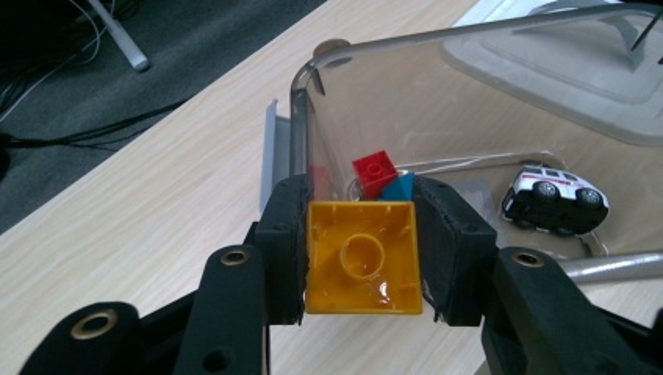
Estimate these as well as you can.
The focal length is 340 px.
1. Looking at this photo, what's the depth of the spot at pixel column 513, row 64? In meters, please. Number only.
0.347
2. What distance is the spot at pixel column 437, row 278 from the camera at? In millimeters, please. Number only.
84
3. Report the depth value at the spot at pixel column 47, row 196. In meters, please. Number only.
1.199
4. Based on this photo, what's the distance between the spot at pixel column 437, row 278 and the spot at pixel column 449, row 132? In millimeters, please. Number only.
278
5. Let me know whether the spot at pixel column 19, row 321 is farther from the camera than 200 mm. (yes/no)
Yes.
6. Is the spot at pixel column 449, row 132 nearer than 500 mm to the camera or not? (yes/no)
Yes.
